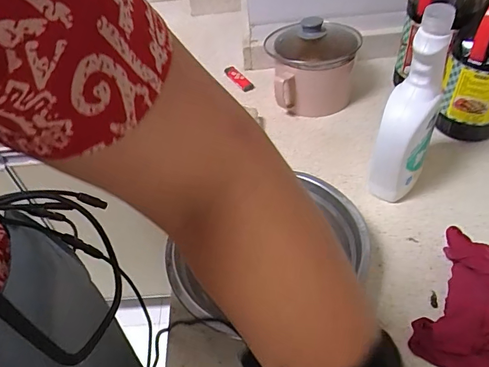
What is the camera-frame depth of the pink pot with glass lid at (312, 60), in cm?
75.3
